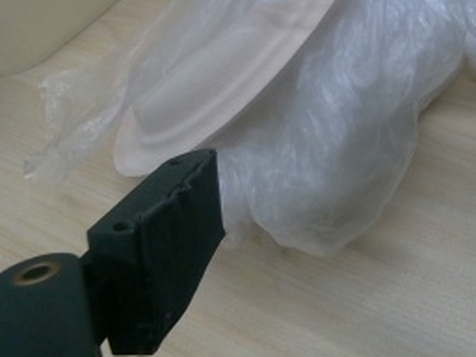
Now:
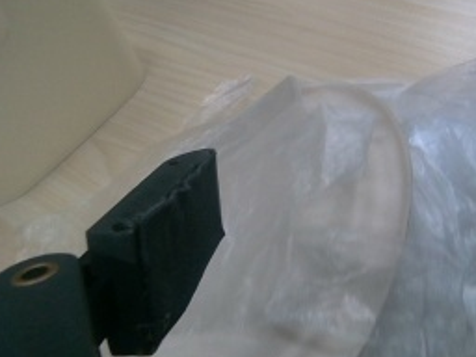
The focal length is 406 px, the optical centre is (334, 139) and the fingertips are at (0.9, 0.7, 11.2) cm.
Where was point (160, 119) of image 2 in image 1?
[157, 2]
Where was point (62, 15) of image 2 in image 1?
out of view
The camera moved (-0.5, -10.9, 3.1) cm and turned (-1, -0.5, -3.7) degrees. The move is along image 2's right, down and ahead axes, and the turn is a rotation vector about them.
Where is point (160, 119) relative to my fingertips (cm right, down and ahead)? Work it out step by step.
Match in image 1: (157, 2)
Lens distortion: small
Corrected for the turn = (157, 2) rotated by (1, 0.5, 3.7) degrees = (170, -17)
Disparity in y = -17 - 119 = -136 px
Pixels from centre = -17 - 139 = -156 px
Depth = (focal length * move down - pixels from centre * move ahead) / disparity = (406 * (-10.9) - (-156) * 3.1) / (-136) = (-4425.4 - (-483.6)) / (-136) = -3941.8 / (-136) = 29.0 cm
Right of the camera = (x - centre x) * depth / focal length = (160 - 334) * 29.0 / 406 = -12.4 cm
Down from the camera = (y - centre y) * depth / focal length = (119 - 139) * 29.0 / 406 = -1.4 cm
From the fingertips = (right, down, depth) - fingertips = (-12.4, -1.4, 29.0) - (0.9, 0.7, 11.2) = (-13.3, -2.1, 17.8) cm
Between the fingers? no
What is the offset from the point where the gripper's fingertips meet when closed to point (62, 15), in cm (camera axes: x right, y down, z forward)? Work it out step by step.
Match in image 1: out of view, so can't triangulate
Depth: about 23.3 cm
Right of the camera: about -15.8 cm
Down from the camera: about -7.2 cm
From the fingertips = (right, down, depth) - fingertips = (-15.8, -7.2, 23.3) - (0.9, 0.7, 11.2) = (-16.7, -7.9, 12.1) cm
Between the fingers? no
